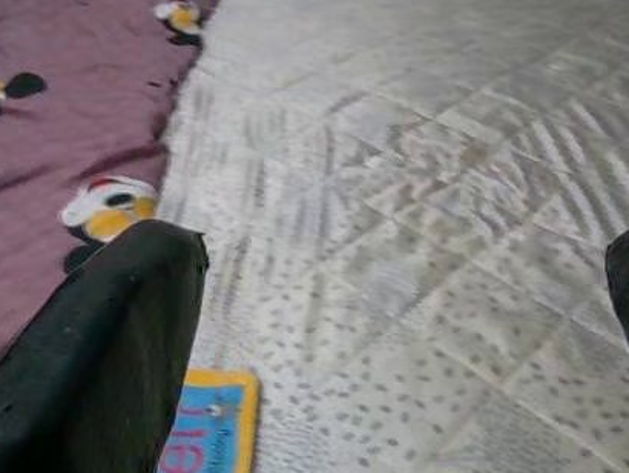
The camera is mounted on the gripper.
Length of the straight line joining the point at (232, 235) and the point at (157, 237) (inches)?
The distance is about 20.1 in.
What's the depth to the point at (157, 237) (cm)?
It's 8.8 cm away.
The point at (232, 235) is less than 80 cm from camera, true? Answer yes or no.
yes
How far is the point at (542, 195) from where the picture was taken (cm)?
Depth: 62.4 cm.
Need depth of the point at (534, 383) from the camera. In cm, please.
About 45.3 cm from the camera.
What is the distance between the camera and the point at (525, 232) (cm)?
Its depth is about 58.1 cm.
